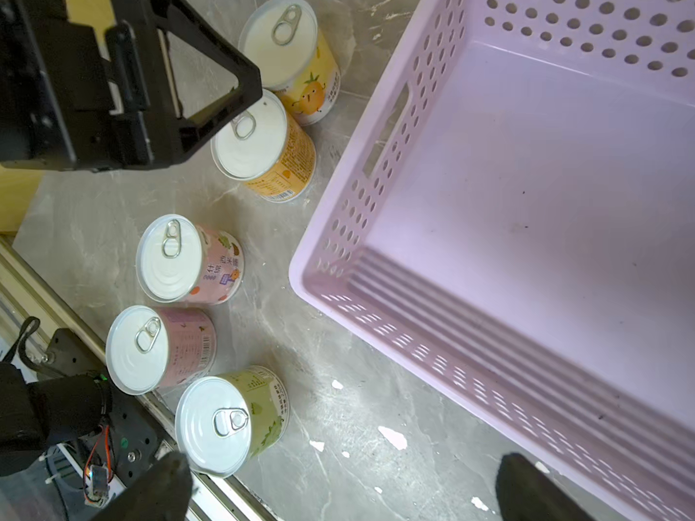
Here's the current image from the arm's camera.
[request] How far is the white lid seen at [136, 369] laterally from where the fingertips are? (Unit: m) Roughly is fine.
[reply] left 0.18
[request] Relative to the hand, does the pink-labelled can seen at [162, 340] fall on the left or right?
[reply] left
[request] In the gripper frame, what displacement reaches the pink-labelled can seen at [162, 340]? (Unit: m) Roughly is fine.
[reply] left 0.16 / down 0.09 / forward 0.18
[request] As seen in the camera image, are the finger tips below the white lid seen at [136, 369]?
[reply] yes
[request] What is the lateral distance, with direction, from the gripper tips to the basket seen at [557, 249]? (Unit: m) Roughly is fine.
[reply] right 0.17
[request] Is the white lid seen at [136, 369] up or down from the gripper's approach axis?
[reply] down
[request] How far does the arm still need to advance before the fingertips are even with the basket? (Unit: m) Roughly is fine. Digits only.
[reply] 0.18
